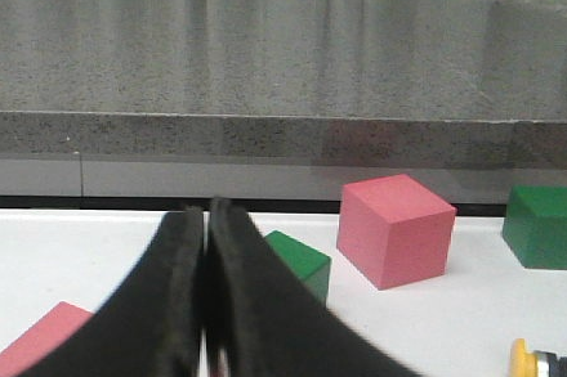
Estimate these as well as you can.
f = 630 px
width of the pink cube at (397, 223) in scene: 8.3 cm
estimated depth of the green cube at (552, 228): 49.7 cm
the pink cube at (397, 223) depth (from camera): 46.5 cm
